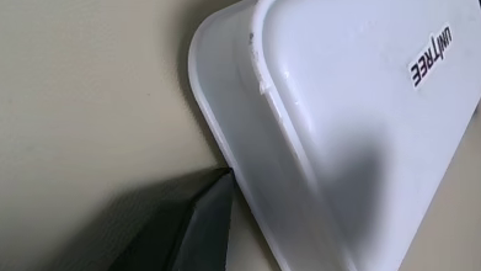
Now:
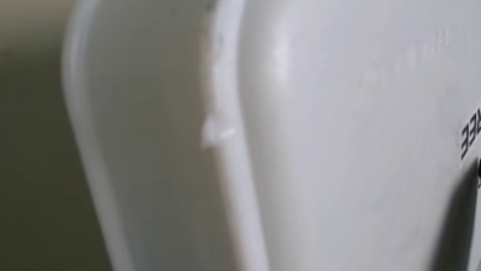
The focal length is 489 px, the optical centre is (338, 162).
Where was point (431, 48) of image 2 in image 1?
moved
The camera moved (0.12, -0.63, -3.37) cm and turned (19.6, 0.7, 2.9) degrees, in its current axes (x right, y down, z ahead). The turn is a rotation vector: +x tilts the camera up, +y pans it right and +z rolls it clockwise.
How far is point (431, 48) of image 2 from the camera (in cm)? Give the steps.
In image 1: it moved, so can't triangulate
Estimated depth: about 10.0 cm
